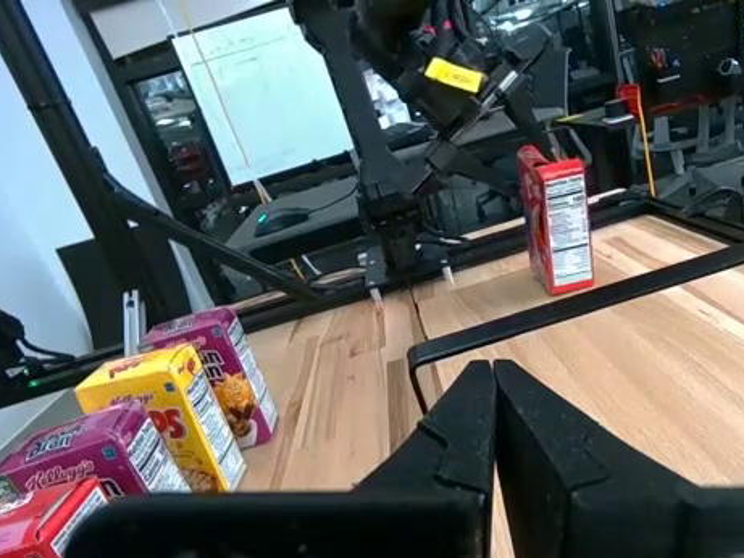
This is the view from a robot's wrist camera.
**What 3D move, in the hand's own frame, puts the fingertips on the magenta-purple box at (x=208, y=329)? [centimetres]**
20.7 left, 12.4 down, 29.4 forward

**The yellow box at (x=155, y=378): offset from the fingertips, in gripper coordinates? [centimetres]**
21.4 left, 12.8 down, 22.2 forward

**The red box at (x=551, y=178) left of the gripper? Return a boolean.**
false

